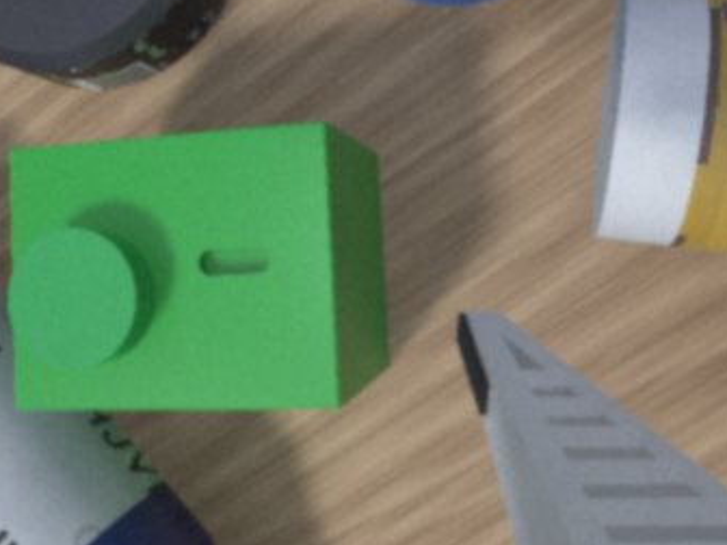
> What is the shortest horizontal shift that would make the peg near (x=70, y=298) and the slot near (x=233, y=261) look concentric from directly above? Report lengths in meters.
0.032
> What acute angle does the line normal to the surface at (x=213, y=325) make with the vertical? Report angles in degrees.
0
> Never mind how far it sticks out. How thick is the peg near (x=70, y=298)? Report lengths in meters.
0.028
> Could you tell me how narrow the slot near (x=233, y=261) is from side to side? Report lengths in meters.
0.005
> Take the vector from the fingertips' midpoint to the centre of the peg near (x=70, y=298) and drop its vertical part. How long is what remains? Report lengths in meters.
0.046
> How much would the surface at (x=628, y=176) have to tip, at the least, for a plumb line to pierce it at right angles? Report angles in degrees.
35
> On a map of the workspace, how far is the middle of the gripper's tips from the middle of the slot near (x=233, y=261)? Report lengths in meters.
0.017
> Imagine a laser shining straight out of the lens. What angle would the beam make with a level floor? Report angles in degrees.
79
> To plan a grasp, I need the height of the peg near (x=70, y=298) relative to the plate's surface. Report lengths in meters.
0.010
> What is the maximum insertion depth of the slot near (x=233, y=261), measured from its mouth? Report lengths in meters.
0.004
